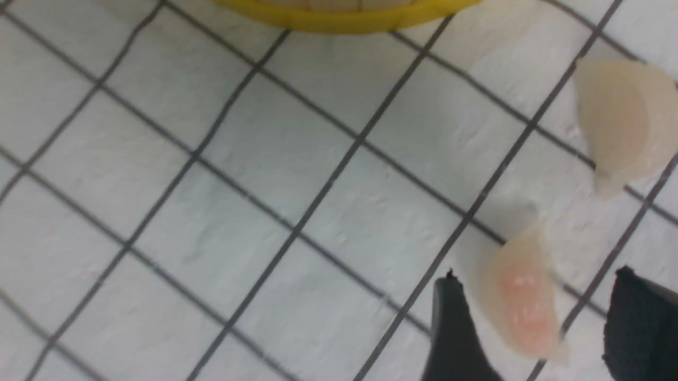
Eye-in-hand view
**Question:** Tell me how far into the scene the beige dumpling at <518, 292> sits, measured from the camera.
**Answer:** 154 millimetres

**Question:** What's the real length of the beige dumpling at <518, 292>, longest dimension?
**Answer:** 40 millimetres

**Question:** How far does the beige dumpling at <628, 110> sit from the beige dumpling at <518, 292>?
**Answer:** 78 millimetres

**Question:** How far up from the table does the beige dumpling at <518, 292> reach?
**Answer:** 16 millimetres

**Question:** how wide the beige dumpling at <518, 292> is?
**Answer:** 23 millimetres

